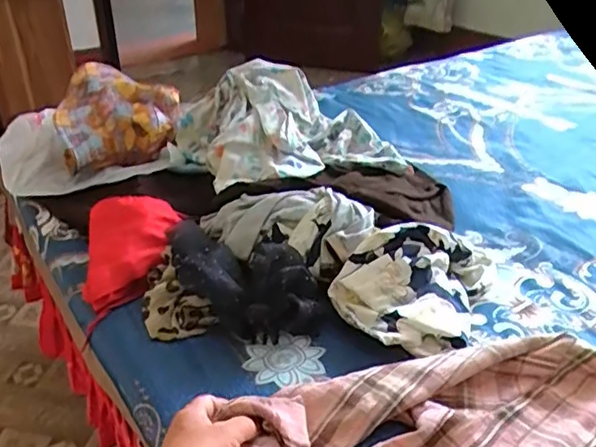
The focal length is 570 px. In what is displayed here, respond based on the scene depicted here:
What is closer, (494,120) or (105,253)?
(105,253)

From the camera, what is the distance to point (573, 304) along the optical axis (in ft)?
2.317

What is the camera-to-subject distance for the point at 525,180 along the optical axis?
96.4 cm

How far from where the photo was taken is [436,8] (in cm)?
244.9

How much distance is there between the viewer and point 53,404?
1.158 metres

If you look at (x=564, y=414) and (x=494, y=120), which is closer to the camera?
(x=564, y=414)

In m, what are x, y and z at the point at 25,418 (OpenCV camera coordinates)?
(-0.546, 0.391, 1.140)

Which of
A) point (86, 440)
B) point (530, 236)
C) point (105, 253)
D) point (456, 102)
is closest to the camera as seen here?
point (105, 253)

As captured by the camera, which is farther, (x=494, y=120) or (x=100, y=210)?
(x=494, y=120)

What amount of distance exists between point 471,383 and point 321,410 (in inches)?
6.19

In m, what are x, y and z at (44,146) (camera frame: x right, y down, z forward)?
(-0.400, -0.121, 0.895)

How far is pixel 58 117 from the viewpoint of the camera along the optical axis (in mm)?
879

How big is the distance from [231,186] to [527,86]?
89.4 centimetres

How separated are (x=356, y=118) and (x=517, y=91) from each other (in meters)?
0.520

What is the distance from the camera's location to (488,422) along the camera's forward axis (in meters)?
0.542

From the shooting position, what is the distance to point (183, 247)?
2.360 ft

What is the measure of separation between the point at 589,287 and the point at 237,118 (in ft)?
1.831

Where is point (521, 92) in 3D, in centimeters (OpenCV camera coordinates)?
(51.1, -29.9, 130.1)

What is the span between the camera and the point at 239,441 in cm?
46.4

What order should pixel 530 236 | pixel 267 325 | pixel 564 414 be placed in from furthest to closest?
pixel 530 236 > pixel 267 325 > pixel 564 414

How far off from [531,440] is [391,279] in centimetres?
21.9

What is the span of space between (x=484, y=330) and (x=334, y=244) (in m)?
0.203

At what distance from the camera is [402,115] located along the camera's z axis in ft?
3.951
